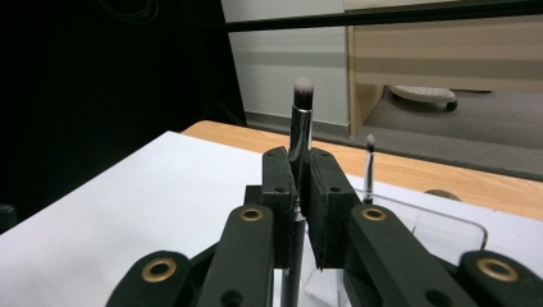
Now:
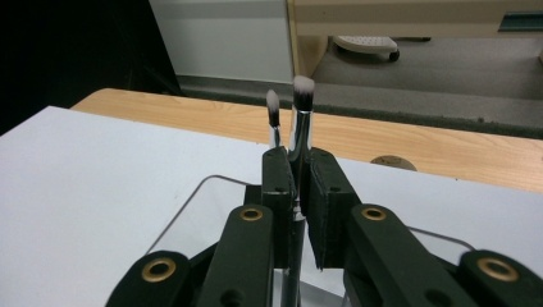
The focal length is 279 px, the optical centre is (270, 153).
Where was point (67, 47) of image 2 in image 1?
[161, 85]
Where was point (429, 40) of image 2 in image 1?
[490, 92]
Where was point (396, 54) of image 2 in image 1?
[453, 104]
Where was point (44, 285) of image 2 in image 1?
[185, 249]
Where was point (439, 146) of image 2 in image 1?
[484, 186]
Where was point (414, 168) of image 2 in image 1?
[459, 200]
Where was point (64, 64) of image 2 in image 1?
[157, 98]
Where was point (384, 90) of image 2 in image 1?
[440, 138]
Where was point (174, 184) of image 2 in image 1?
hidden
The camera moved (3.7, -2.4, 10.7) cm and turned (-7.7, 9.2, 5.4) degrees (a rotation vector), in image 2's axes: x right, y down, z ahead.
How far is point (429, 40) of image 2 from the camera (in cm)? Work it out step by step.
Match in image 1: (490, 92)
Lens distortion: small
Corrected for the turn = (490, 92) rotated by (7.7, -9.2, -5.4) degrees = (424, 42)
Disparity in x = 424 - 429 = -5 px, too small to triangulate
Depth by eye ≈ 176.6 cm
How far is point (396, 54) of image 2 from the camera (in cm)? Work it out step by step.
Match in image 1: (453, 104)
Lens distortion: small
Corrected for the turn = (453, 104) rotated by (7.7, -9.2, -5.4) degrees = (393, 56)
Disparity in x = 393 - 396 = -3 px, too small to triangulate
Depth by eye ≈ 160.7 cm
